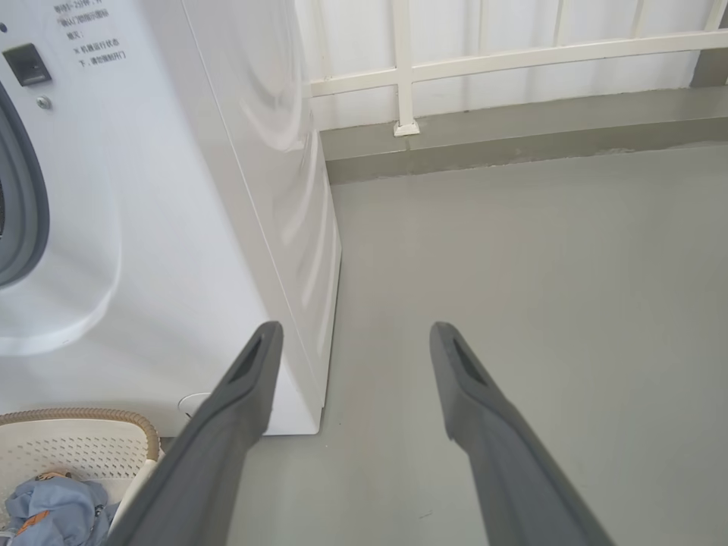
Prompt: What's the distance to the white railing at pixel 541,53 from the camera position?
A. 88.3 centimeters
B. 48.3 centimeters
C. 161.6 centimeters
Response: A

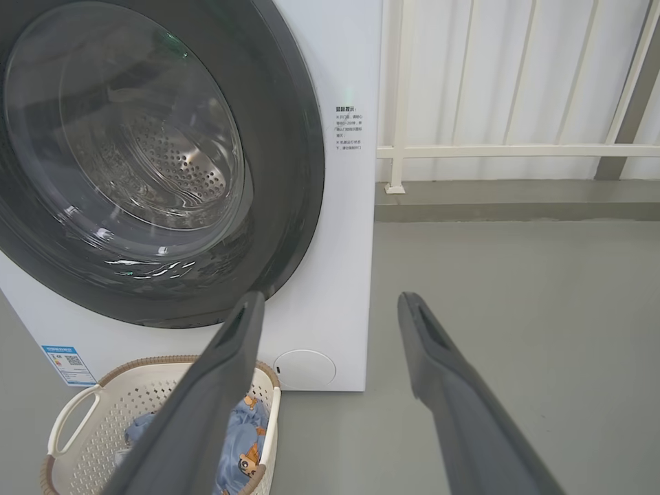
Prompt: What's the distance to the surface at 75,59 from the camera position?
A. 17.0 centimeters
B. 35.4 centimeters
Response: B

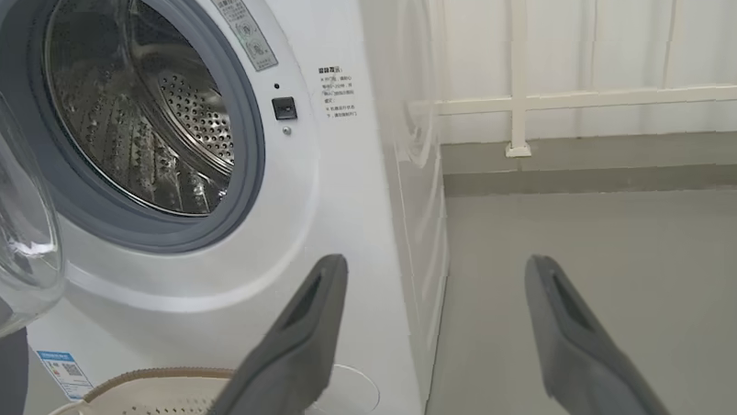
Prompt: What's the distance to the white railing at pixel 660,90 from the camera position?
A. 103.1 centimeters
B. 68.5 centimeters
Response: A

